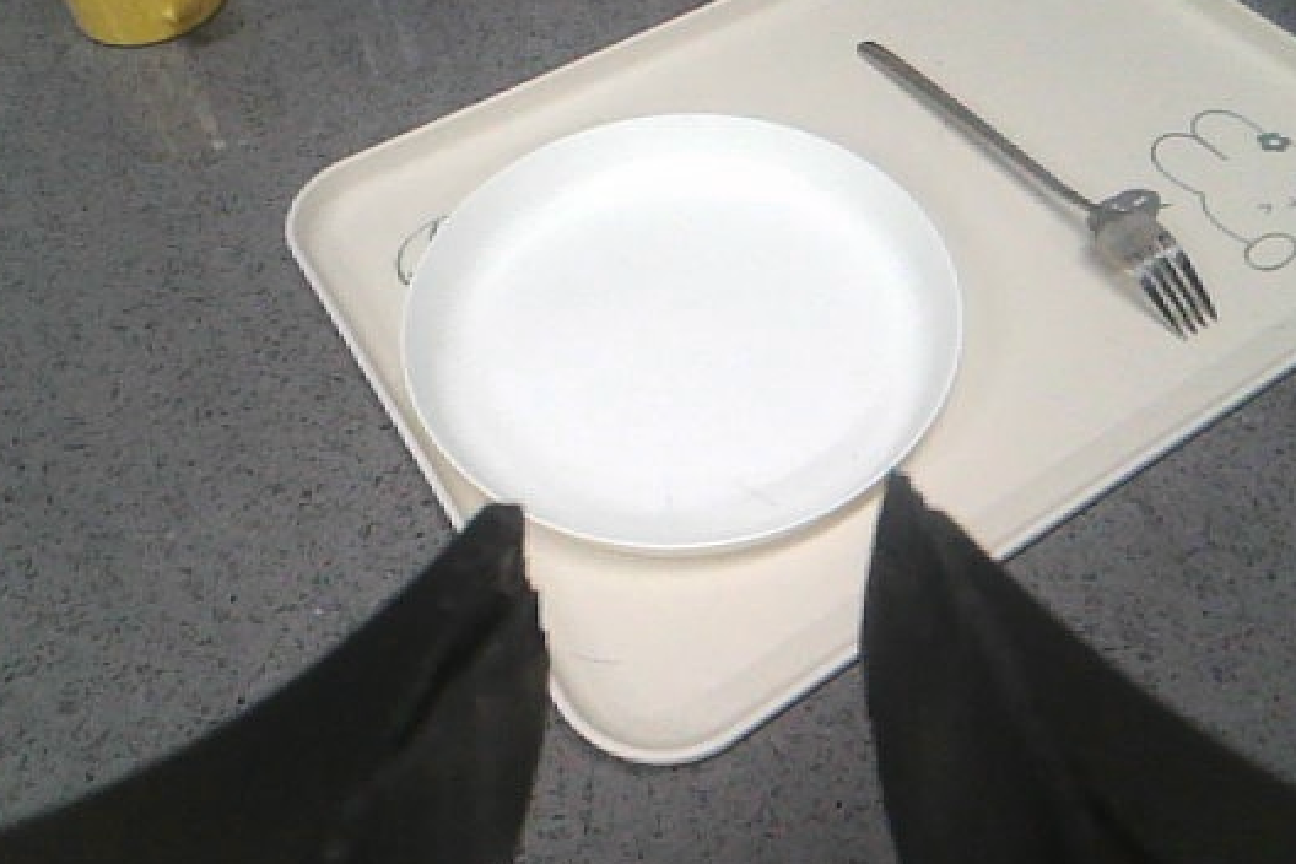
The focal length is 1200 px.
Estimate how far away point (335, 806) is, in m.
0.07
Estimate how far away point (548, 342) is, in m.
0.41
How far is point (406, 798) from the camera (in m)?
0.08
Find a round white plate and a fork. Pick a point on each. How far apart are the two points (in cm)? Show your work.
Round white plate: at (681, 337), depth ≈ 40.7 cm
Fork: at (1135, 244), depth ≈ 41.0 cm
Offset in the image plane ≈ 15.7 cm
Depth offset = 41.0 - 40.7 = 0.3 cm
Straight-line distance = √(offset in the image plane² + depth offset²) = √(15.7² + 0.3²) = 15.7 cm
